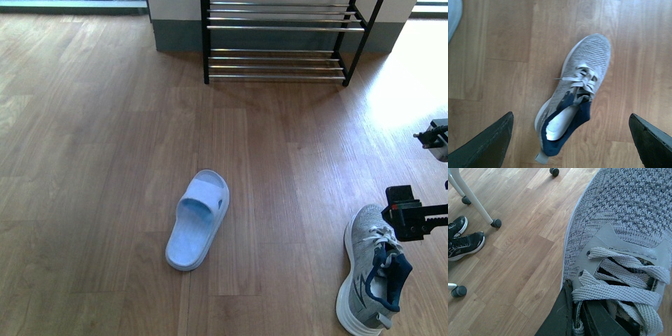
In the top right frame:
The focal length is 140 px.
[request] How far from the camera would you say the sneaker at pixel 575,91 is, in m?
[reply] Estimated at 0.245 metres.
[request] Is the gripper's aim off the sneaker at pixel 575,91 by no more than 0.037 metres?
[reply] no
